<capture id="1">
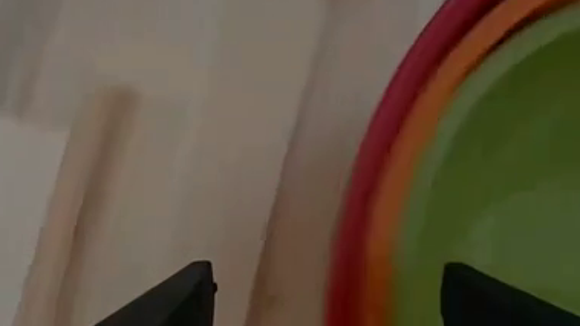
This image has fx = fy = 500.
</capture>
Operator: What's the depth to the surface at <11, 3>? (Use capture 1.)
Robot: 0.223 metres
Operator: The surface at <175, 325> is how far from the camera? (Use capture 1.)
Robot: 0.075 metres
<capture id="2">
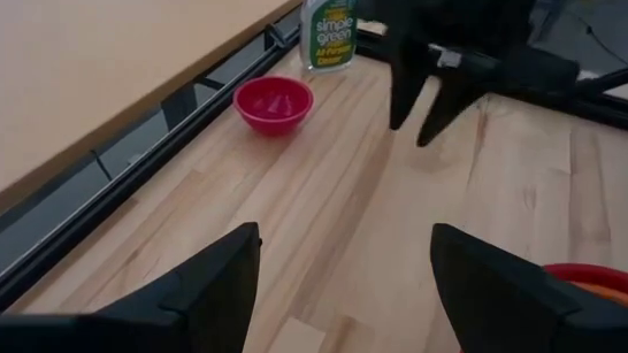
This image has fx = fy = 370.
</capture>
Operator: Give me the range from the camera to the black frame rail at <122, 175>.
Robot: 0.488 metres
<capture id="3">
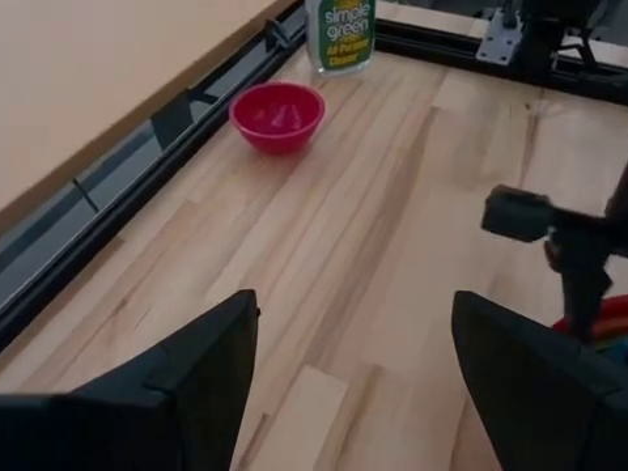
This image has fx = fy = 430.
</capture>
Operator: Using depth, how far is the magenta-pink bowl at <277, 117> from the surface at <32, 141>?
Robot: 0.302 metres
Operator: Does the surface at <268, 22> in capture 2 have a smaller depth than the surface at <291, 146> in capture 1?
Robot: nope
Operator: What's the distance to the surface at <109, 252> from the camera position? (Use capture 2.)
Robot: 0.426 metres
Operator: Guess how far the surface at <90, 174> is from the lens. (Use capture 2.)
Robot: 0.510 metres
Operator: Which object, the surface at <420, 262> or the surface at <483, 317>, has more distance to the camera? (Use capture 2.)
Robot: the surface at <420, 262>
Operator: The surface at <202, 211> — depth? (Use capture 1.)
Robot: 0.220 metres
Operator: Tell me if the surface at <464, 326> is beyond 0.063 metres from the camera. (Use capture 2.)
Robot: yep
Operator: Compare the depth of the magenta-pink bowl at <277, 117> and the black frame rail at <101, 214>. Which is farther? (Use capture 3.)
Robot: the magenta-pink bowl
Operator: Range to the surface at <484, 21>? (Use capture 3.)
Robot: 0.768 metres
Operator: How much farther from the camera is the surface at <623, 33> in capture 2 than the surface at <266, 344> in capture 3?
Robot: 2.515 metres
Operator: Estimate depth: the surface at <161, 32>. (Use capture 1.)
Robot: 0.230 metres
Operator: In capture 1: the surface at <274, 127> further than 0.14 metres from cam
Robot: yep
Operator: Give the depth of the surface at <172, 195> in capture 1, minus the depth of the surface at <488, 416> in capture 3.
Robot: 0.131 metres
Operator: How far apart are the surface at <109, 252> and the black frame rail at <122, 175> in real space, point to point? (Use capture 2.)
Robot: 0.109 metres
